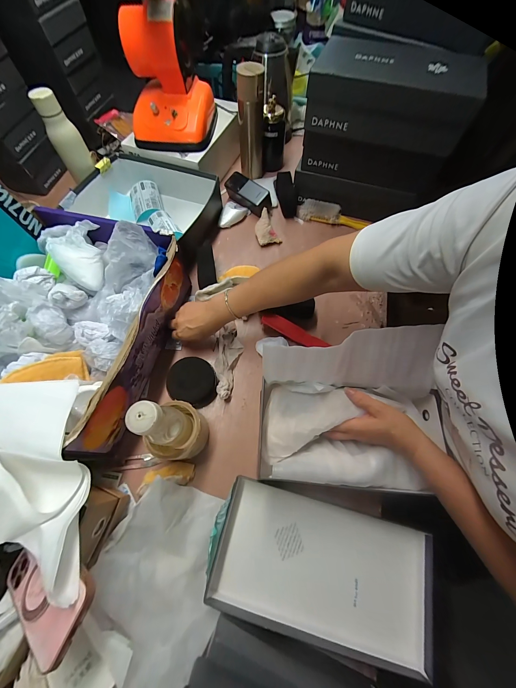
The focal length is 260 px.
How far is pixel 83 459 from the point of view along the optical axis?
39.3 cm

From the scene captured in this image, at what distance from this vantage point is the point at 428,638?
1.143ft

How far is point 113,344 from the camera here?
461 mm

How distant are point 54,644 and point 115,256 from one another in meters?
0.507

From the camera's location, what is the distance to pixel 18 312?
0.446 meters

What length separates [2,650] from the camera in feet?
0.944

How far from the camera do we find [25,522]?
0.968 ft

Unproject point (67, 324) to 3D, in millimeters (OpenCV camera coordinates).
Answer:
(-341, -35, 465)

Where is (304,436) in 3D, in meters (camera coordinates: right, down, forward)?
(0.073, 0.145, 0.405)

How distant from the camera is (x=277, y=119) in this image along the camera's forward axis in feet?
2.269

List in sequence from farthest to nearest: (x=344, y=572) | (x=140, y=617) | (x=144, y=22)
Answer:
(x=144, y=22) → (x=344, y=572) → (x=140, y=617)

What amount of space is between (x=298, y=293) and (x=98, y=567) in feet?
1.612

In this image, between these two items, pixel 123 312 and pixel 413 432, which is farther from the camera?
pixel 123 312

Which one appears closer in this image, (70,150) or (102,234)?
(102,234)

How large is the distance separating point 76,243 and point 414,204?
747mm

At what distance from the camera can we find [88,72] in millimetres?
719

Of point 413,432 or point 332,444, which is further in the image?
point 332,444

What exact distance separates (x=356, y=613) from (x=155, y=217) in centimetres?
83.9

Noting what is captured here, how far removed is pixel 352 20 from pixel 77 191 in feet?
2.388

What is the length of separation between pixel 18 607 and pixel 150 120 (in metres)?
0.893

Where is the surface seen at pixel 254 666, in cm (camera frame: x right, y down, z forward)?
(-0.4, 36.2, 29.1)

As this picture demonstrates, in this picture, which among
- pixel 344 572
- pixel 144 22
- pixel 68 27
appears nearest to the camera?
pixel 344 572

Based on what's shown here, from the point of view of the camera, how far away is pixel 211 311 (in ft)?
1.560
